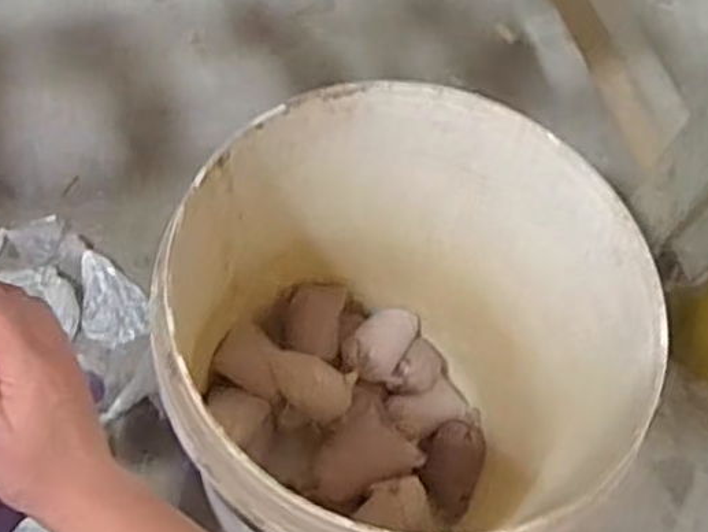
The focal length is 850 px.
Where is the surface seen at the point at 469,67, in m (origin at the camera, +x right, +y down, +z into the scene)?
(0.141, -0.247, 1.073)

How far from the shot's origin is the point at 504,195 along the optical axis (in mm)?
641

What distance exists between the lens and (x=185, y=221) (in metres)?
0.521

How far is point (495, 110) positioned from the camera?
1.944ft

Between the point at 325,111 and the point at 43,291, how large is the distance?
41.3cm

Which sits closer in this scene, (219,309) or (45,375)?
(45,375)

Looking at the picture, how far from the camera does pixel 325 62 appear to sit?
104.6cm

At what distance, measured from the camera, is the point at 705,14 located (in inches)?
46.53

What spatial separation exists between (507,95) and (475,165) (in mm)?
457

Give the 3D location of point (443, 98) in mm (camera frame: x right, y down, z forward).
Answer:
(60, -115, 589)

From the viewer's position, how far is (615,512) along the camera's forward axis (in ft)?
2.742

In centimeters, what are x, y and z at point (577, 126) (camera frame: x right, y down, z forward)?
(27.1, -17.1, 106.8)

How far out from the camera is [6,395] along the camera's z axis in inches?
16.00

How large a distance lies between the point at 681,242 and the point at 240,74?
1.719 ft

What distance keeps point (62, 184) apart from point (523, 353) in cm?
53.2

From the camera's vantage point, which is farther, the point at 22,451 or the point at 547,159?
the point at 547,159

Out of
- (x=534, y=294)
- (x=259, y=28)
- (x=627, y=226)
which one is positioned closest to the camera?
(x=627, y=226)

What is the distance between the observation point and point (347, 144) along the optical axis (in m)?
0.632

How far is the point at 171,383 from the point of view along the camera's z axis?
48.1 centimetres

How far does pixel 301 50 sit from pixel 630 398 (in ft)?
2.171

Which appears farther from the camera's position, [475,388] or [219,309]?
[475,388]

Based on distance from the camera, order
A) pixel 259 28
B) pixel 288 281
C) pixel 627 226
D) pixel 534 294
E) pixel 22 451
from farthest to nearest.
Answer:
pixel 259 28 > pixel 288 281 > pixel 534 294 > pixel 627 226 > pixel 22 451

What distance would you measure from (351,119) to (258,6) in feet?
1.737
